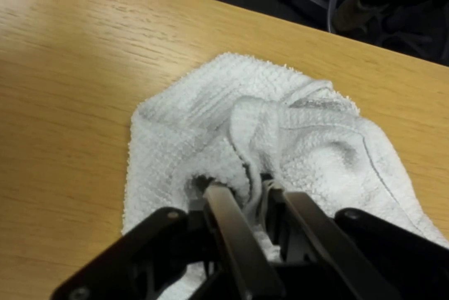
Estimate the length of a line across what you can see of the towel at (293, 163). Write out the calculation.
True span ~ 16.9 cm
Edge pixels: (131, 135), (411, 184)
Span in pixels = sqrt((411 - 131)**2 + (184 - 135)**2) = 284 px
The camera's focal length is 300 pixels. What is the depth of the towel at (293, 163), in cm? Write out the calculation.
Distance = focal length * true span / span in pixels = 300 * 16.9 / 284 = 17.9 cm
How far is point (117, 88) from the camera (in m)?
0.186
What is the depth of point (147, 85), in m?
0.190
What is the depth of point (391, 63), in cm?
21.9
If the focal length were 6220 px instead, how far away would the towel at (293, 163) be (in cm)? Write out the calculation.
Distance = focal length * true span / span in pixels = 6220 * 16.9 / 284 = 370.1 cm
